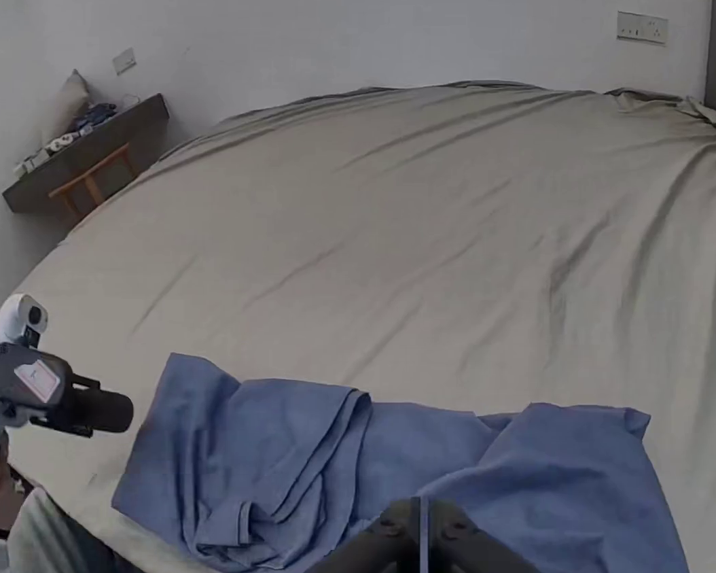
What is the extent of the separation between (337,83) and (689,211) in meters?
1.311

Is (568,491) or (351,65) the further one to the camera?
(351,65)

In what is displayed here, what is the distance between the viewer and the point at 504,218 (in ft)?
1.647

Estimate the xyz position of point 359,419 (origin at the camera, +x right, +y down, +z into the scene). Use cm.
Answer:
(0.0, 10.0, 28.0)

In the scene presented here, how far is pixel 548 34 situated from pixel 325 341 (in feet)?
4.211

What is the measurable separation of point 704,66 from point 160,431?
66.40 inches

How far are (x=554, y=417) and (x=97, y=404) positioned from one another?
0.371 metres

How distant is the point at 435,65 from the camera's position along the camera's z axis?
4.080 feet

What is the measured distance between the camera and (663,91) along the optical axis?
3.145ft

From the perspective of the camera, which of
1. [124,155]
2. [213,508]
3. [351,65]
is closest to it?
[213,508]

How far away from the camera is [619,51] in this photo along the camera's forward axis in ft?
3.135

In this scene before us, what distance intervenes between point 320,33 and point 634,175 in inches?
48.56

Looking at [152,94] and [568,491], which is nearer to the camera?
[568,491]

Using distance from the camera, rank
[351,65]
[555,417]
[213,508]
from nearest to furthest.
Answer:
1. [555,417]
2. [213,508]
3. [351,65]

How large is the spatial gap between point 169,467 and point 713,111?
1.509m

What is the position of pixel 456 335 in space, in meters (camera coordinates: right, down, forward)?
(0.094, 0.046, 0.359)

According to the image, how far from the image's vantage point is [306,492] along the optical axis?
0.246m

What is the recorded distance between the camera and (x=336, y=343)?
1.278 ft

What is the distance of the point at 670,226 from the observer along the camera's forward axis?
417 millimetres

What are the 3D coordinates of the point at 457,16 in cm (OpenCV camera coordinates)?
(29.1, -93.5, 110.1)

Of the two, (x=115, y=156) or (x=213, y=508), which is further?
(x=115, y=156)

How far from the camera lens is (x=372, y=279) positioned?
456mm

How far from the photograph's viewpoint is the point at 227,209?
0.750 m
